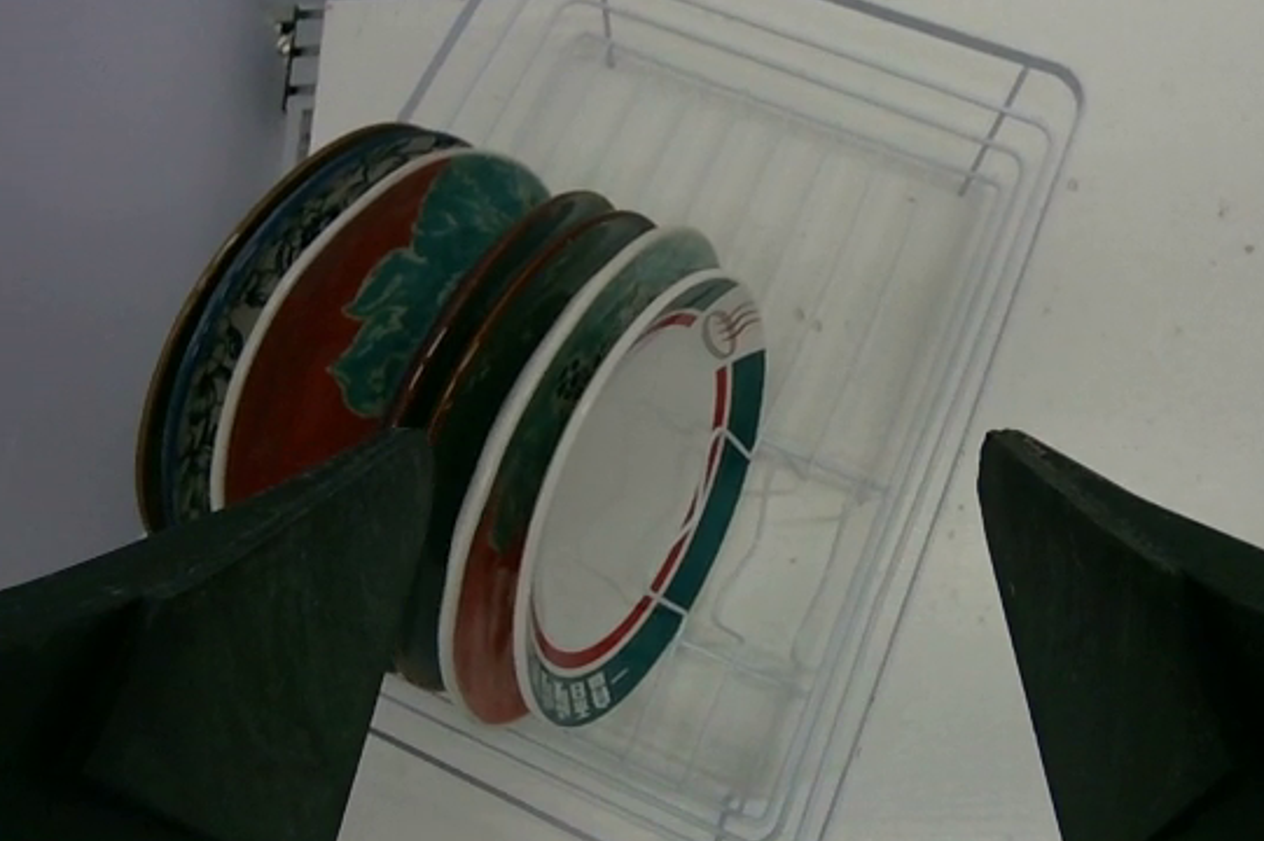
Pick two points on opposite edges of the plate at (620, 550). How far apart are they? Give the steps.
Real size: about 19.0 cm
Edges: (547, 717), (729, 279)
Size in the image = sqrt((729 - 547)^2 + (717 - 279)^2) = 474 px
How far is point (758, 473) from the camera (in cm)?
49.7
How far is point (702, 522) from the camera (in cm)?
46.2
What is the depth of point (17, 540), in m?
0.391
